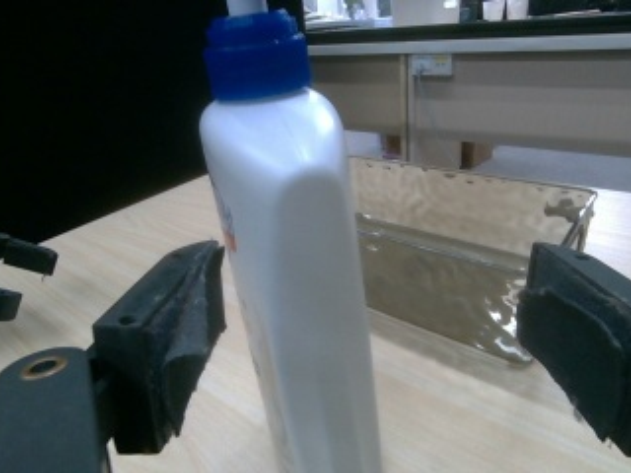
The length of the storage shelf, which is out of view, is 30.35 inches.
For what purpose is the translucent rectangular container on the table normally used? Holding or organising small items
Which one is more in the foreground, the surface at (166, 399) or the bottle at (294, 257)? Of the surface at (166, 399) and the bottle at (294, 257), nearest the camera position is the surface at (166, 399).
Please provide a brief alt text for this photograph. Gripper around a white bottle with a blue cap
Judging from the image, how far is the tray at (468, 267) from the bottle at (294, 257)? The actual distance between the tray at (468, 267) and the bottle at (294, 257) is close to 176 millimetres.
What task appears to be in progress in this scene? The gripper appears to be positioned to grasp the white bottle.
Please report the distance between the lens and the surface at (450, 446). Looking through the camera, the surface at (450, 446) is about 240 millimetres away.
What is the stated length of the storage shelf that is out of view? The stated length of the storage shelf is 30.35 inches.
Where along the depth axis is the tray at (468, 267), counting from the camera? Along the camera's viewing axis, the tray at (468, 267) is 277 millimetres out.
